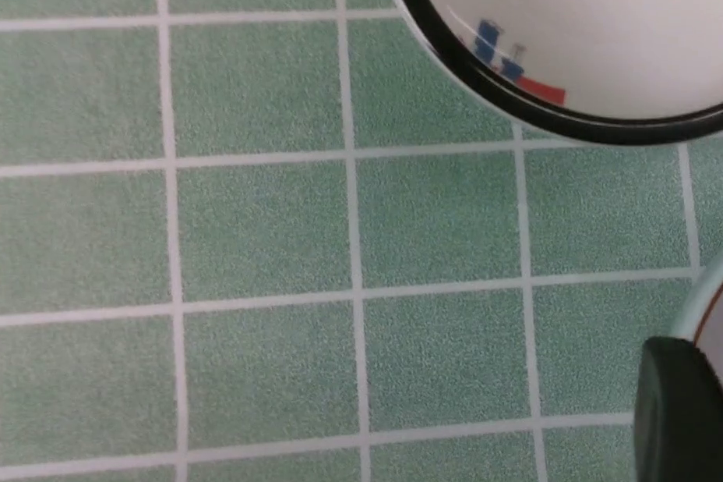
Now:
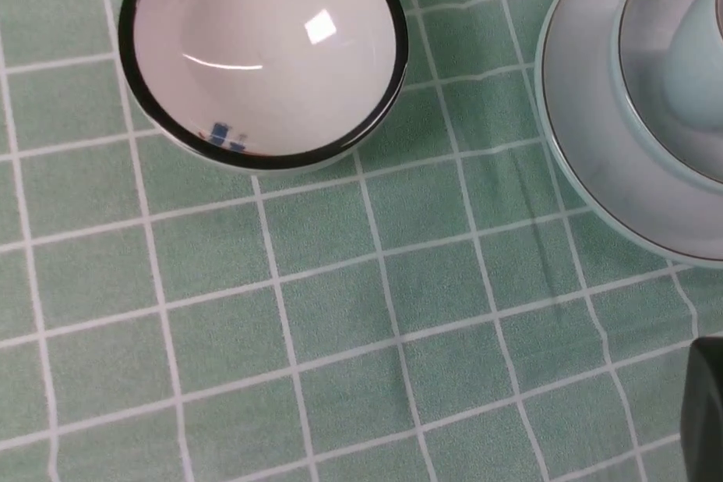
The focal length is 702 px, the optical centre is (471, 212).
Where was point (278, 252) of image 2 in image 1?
[536, 237]
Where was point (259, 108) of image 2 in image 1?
[563, 2]
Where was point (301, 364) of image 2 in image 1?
[548, 417]
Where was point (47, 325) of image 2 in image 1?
[186, 295]
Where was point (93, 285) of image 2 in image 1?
[260, 244]
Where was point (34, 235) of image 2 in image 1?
[180, 152]
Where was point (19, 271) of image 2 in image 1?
[154, 206]
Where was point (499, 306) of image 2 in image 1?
out of view
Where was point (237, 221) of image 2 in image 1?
[482, 179]
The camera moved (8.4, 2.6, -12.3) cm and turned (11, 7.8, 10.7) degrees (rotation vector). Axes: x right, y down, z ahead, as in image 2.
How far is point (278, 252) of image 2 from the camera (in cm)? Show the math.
Same point in image 1: (536, 237)
Lens distortion: small
Without the rotation = (536, 237) rotated by (-11, -7.8, -10.7) degrees = (457, 370)
Disparity in x = 457 - 278 = 179 px
Pixels from centre = 457 - 471 = -14 px
Depth = (focal length * move right - pixels from centre * move ahead) / disparity = (702 * 8.4 - (-14) * (-12.3)) / 179 = (5896.8 - 172.2) / 179 = 5724.6 / 179 = 32.0 cm
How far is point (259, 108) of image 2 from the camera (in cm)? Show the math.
Same point in image 1: (563, 2)
Lens distortion: small
Without the rotation = (563, 2) rotated by (-11, -7.8, -10.7) degrees = (439, 139)
Disparity in x = 439 - 259 = 180 px
Pixels from centre = 439 - 471 = -32 px
Depth = (focal length * move right - pixels from centre * move ahead) / disparity = (702 * 8.4 - (-32) * (-12.3)) / 180 = (5896.8 - 393.6) / 180 = 5503.2 / 180 = 30.6 cm
